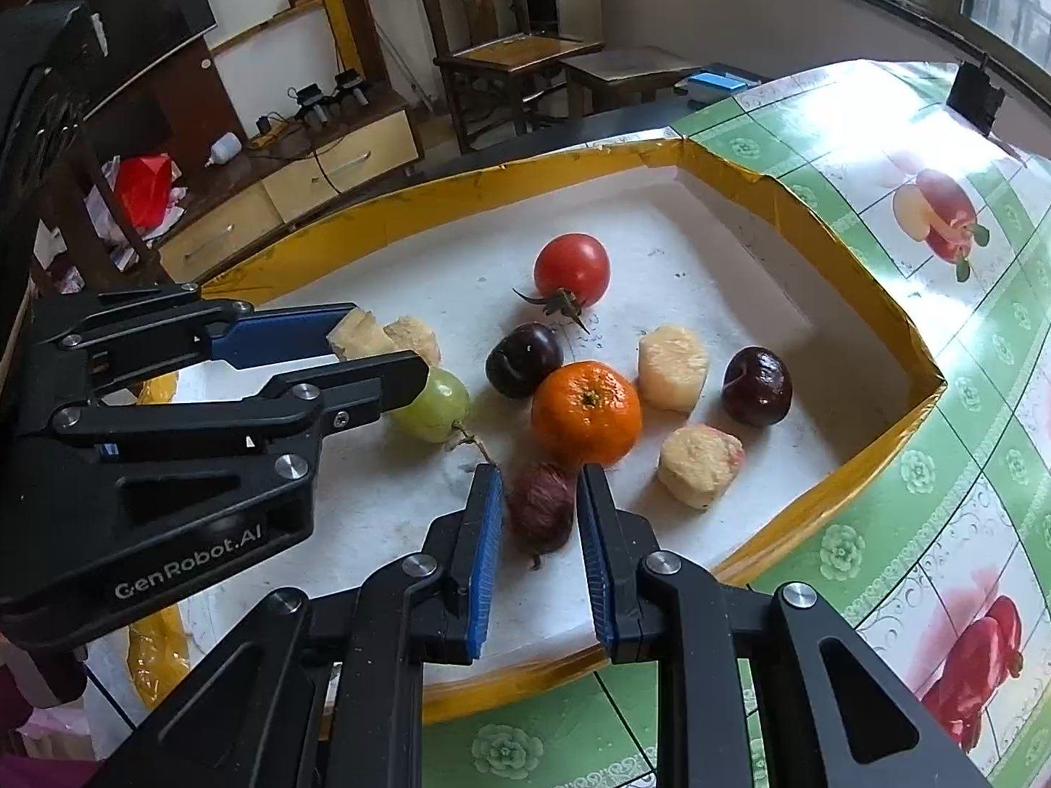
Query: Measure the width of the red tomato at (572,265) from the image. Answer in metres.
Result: 0.030 m
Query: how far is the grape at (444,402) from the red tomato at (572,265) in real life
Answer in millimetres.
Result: 72 mm
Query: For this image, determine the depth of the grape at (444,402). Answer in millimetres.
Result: 150 mm
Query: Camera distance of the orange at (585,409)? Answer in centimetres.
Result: 13.4 cm
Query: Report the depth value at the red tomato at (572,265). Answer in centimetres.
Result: 17.1 cm
